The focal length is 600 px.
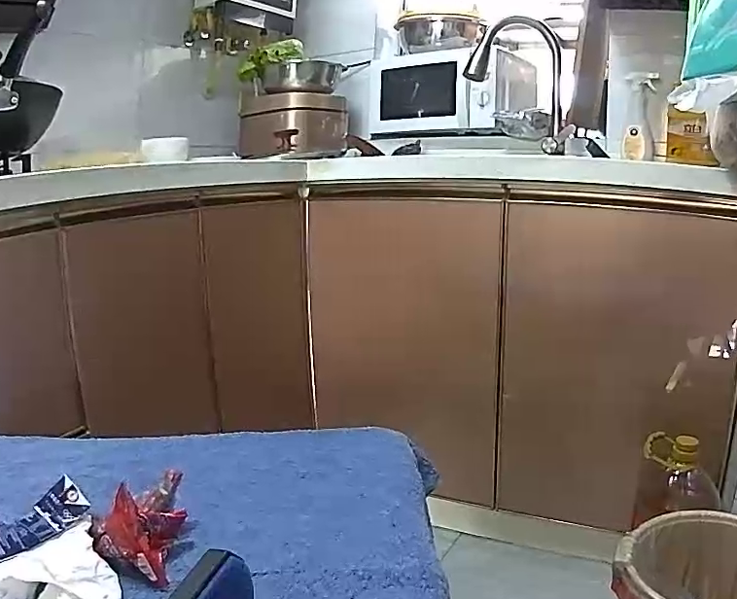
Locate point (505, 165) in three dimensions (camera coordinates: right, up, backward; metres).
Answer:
(0.235, 0.243, -1.038)

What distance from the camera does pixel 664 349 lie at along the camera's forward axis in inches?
36.99

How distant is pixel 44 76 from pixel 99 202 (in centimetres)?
67.5

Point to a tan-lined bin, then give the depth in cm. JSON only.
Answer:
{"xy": [695, 565], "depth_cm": 75.2}

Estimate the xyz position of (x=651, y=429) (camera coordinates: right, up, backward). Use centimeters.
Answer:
(50.5, -22.9, -97.0)

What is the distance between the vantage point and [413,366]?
1.207 meters

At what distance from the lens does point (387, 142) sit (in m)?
1.756

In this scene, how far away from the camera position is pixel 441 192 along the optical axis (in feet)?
3.657

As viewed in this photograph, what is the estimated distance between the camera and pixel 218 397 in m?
1.106

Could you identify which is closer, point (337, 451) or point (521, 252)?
point (337, 451)

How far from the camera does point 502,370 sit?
1108 mm

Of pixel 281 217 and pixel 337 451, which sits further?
pixel 281 217

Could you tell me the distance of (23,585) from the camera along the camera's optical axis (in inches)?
14.29

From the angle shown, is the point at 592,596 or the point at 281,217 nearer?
the point at 592,596

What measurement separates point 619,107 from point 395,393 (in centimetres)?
92.2

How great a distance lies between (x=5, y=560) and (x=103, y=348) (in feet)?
1.720

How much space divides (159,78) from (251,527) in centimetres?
141.4

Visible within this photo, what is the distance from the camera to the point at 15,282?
730 mm
